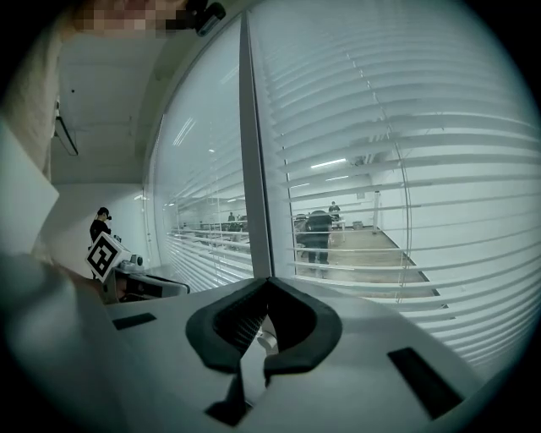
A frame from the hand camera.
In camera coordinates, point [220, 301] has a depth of 69mm.
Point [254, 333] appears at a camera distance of 77mm.
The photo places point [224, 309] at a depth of 62mm.
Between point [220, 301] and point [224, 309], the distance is 9mm.
